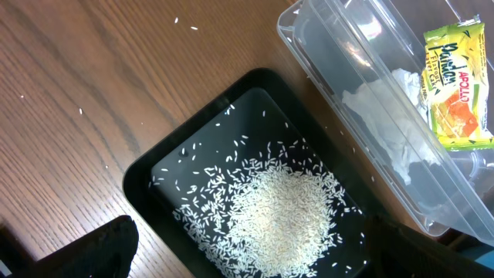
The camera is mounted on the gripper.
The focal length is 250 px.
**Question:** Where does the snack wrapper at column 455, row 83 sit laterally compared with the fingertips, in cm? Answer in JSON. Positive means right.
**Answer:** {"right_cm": 21.4}

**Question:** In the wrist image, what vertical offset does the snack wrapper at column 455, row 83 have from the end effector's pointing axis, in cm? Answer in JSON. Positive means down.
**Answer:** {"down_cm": -1.1}

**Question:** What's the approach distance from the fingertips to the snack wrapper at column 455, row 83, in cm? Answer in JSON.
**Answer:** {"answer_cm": 18.6}

